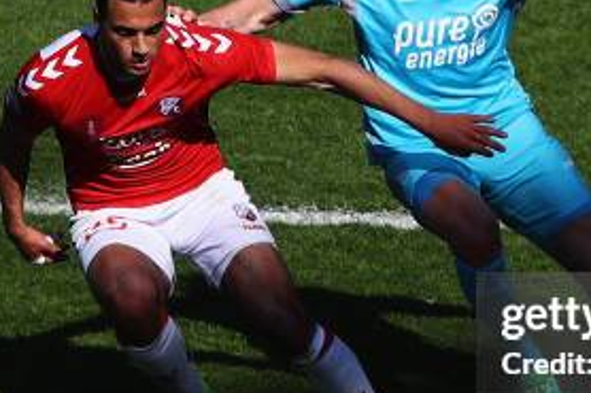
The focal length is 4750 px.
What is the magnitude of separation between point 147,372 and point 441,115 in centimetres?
179

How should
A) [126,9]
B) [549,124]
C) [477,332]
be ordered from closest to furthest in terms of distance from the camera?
[126,9] → [477,332] → [549,124]

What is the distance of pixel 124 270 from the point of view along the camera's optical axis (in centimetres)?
1978

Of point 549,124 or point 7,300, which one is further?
point 549,124

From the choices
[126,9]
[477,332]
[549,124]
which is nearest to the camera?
[126,9]

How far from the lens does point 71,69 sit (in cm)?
1986

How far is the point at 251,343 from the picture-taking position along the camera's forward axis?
23209mm

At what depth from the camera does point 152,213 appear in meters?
20.4

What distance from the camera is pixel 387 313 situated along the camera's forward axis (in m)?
24.1

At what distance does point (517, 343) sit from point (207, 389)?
6.87 feet

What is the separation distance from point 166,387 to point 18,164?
46.0 inches

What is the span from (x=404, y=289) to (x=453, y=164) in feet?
11.6

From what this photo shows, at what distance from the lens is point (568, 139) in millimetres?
28277

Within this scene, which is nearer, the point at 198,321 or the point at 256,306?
the point at 256,306

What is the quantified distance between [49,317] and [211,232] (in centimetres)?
357

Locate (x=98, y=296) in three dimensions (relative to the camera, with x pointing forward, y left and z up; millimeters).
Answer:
(19826, 821, -417)

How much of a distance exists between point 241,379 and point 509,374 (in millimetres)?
1350

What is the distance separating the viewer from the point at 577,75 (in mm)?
30025

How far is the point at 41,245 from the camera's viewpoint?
19735 mm

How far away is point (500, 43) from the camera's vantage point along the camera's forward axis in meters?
21.5

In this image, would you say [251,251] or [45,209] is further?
[45,209]

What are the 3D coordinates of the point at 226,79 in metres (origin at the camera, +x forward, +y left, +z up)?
(20.11, 0.29, 0.50)

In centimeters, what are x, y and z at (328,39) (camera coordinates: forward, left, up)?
(3130, -22, 104)
